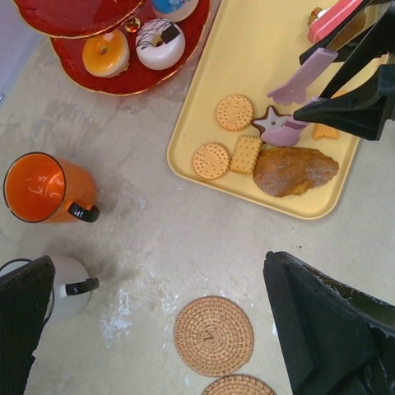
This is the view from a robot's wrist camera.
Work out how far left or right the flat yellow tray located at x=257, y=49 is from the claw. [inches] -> right 4.2
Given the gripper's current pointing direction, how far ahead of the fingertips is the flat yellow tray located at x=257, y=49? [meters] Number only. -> 0.377
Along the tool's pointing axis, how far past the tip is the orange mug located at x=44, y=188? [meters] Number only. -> 0.252
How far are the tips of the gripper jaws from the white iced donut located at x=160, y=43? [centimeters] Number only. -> 40.1
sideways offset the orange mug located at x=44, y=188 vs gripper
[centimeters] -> left 17.8
